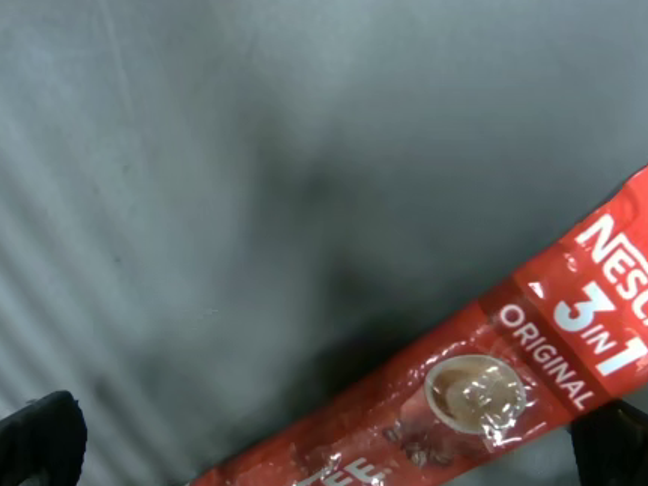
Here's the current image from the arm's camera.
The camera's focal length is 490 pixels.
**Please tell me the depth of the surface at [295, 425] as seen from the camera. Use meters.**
0.10 m.

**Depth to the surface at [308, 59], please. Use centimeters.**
8 cm.

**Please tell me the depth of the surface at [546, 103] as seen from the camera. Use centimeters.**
7 cm.

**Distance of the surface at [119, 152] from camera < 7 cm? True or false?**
False.

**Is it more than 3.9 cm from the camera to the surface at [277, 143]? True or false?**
True.

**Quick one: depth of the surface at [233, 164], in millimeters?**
86 mm.

